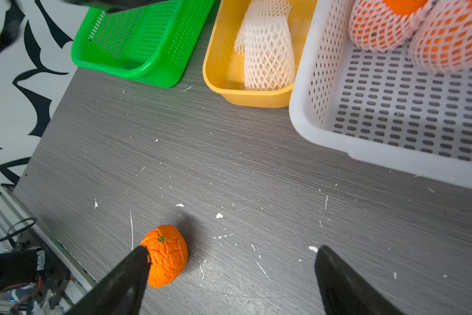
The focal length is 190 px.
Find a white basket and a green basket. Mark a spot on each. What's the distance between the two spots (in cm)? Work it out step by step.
White basket: at (371, 107), depth ≈ 25.5 cm
Green basket: at (138, 44), depth ≈ 48.5 cm
Difference in the image plane ≈ 46.8 cm
Depth difference = 48.5 - 25.5 = 23.0 cm
Straight-line distance = √(difference in the image plane² + depth difference²) = √(46.8² + 23.0²) = 52.1 cm
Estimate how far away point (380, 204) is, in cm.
22.7
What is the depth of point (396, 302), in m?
0.20
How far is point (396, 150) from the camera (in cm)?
15.1
